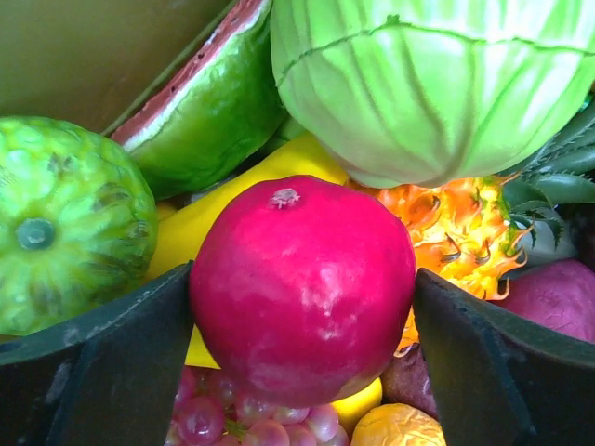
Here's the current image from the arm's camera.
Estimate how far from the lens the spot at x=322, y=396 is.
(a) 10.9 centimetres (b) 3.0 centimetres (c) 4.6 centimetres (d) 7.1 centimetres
a
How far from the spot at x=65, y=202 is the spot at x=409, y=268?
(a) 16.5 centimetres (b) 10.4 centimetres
b
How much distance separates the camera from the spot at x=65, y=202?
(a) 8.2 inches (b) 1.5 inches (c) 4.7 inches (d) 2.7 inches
c
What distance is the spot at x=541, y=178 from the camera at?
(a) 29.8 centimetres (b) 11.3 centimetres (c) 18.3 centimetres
c
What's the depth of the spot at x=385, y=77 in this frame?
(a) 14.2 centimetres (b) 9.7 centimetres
b
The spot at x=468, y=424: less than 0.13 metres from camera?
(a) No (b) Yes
b
